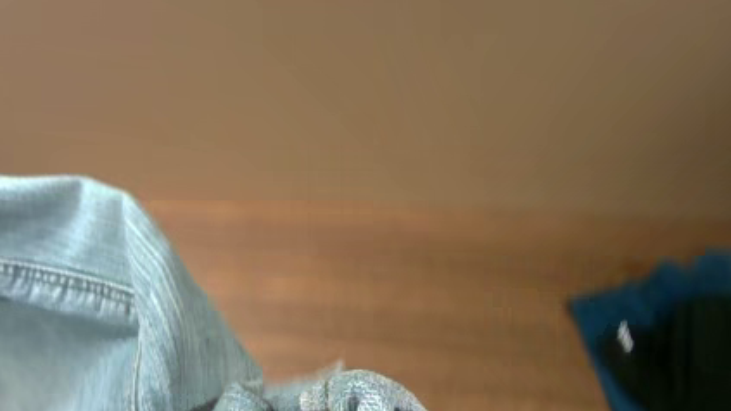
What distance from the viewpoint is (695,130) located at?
0.65m

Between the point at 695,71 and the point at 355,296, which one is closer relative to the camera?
the point at 695,71

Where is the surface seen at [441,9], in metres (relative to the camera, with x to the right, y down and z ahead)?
(0.080, -0.206, 0.599)

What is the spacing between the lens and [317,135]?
75.2 cm

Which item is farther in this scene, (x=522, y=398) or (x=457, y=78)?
(x=457, y=78)

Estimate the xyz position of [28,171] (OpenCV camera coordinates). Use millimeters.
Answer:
(-544, -54, 906)

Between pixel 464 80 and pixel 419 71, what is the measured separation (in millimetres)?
53

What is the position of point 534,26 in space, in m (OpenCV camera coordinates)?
(0.177, -0.187, 0.595)

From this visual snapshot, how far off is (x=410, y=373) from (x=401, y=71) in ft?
1.14

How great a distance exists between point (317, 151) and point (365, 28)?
0.20 m

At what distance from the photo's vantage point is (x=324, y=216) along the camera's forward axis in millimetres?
823

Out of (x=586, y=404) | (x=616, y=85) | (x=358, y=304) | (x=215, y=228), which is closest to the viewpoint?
(x=586, y=404)

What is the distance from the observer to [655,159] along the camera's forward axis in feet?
2.26

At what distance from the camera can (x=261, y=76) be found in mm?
699

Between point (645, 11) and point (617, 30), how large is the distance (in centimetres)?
3.0

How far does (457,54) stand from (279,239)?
355mm

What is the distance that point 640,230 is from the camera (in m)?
0.74

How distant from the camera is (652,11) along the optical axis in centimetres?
56.3

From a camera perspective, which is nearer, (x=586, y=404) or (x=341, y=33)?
(x=586, y=404)

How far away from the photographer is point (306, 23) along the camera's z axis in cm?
63.6

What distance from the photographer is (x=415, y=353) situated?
0.65m

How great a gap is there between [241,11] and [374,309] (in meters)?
0.38

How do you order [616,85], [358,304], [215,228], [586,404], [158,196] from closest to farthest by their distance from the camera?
[586,404] < [616,85] < [358,304] < [215,228] < [158,196]
